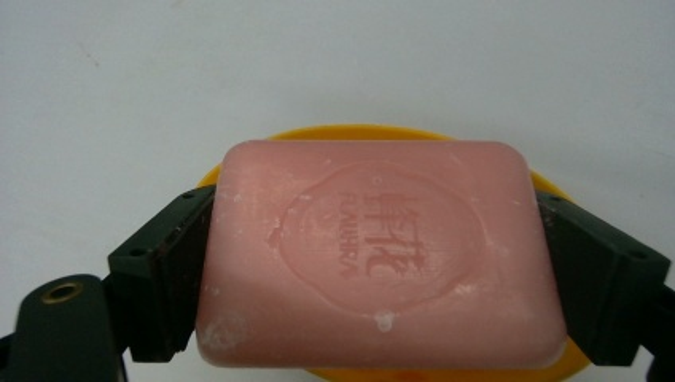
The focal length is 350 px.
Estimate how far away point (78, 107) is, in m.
0.230
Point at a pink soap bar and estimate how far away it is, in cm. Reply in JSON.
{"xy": [378, 265], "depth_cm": 7.1}
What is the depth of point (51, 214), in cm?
20.2
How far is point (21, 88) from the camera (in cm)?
24.8
